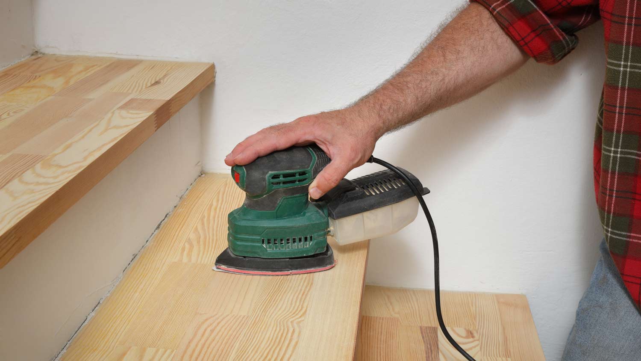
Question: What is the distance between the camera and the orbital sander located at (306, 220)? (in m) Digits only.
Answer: 0.910

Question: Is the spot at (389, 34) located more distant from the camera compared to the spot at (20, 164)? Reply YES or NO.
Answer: YES

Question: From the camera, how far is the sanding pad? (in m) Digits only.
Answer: 0.922

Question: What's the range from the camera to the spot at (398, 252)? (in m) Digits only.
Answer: 1.232

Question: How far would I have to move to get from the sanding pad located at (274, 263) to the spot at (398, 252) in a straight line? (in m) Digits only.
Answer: 0.353

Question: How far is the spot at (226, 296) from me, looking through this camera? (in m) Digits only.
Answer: 0.890

